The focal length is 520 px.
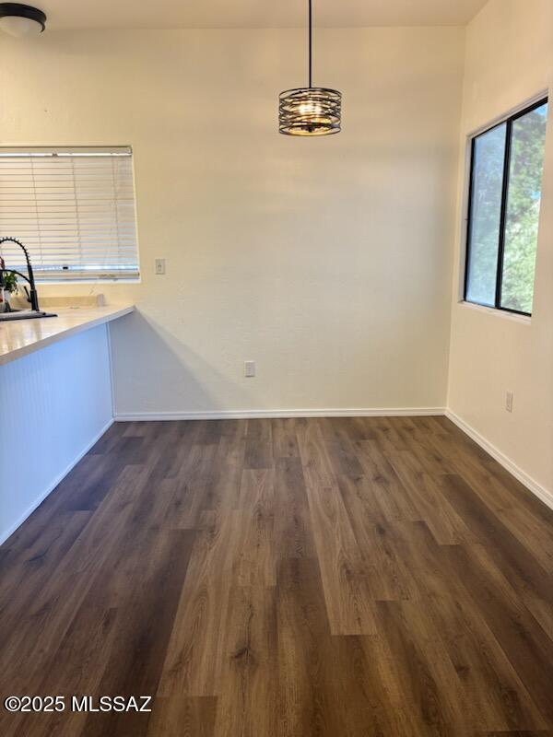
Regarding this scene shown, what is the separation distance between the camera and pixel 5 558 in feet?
7.38

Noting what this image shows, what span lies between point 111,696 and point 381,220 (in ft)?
11.3

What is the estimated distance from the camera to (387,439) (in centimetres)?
369

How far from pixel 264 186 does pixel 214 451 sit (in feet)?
6.48

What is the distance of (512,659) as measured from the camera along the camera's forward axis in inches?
65.4

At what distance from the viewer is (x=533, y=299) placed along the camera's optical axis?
285 cm

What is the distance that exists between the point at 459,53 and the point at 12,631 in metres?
4.32

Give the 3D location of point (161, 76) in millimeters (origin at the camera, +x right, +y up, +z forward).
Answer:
(-817, 2076, 3732)

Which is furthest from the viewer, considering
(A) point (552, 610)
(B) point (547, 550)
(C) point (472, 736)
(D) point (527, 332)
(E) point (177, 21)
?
(E) point (177, 21)

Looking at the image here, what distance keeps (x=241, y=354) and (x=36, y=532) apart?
205 cm

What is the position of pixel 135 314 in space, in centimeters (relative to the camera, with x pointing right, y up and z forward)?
(-108, 42, 405)

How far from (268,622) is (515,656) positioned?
0.81 metres

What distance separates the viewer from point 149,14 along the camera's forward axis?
3424mm

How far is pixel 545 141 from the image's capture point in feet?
8.99

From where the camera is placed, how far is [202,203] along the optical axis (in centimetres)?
389

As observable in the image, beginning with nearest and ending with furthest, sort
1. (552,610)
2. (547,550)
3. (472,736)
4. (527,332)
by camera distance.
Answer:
(472,736), (552,610), (547,550), (527,332)

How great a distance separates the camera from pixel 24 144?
378cm

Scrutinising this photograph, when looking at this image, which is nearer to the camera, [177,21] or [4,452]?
[4,452]

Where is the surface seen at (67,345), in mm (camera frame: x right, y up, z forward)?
(-1302, 147, 3271)

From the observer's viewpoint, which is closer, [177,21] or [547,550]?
[547,550]

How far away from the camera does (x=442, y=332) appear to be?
4129 mm

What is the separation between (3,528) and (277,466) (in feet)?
4.95
